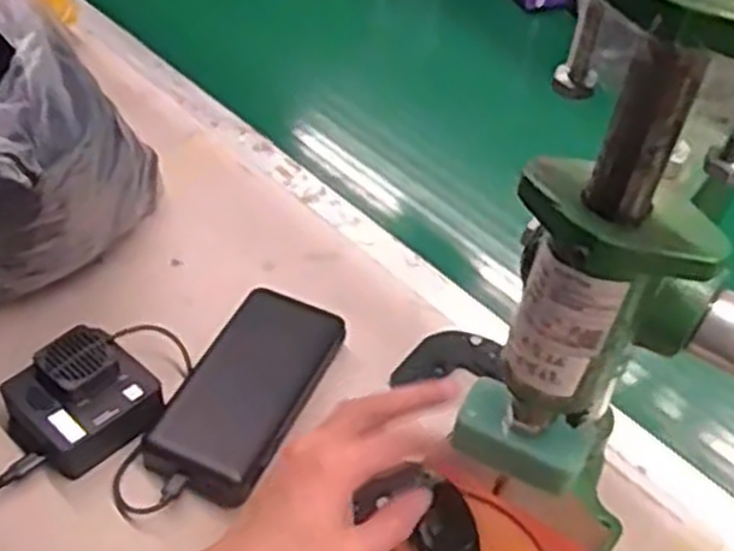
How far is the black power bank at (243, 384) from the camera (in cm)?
59.4
